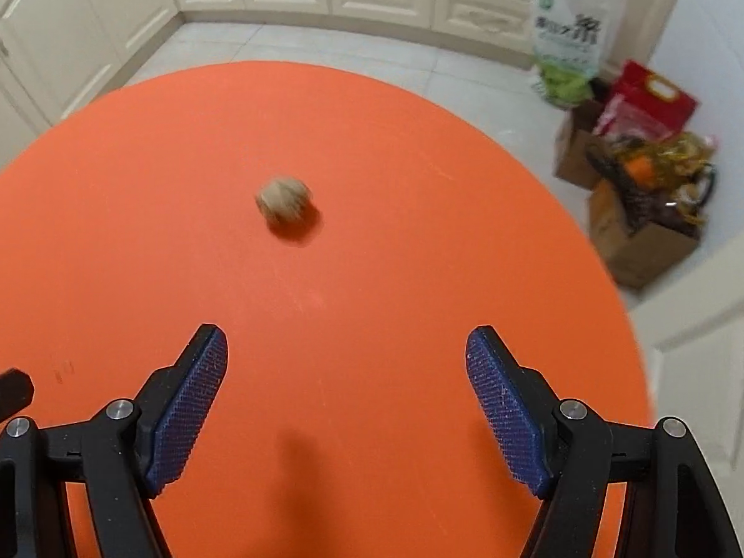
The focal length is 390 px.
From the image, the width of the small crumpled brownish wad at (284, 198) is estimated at 2.8 centimetres.
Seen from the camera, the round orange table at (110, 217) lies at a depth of 22.0 centimetres.
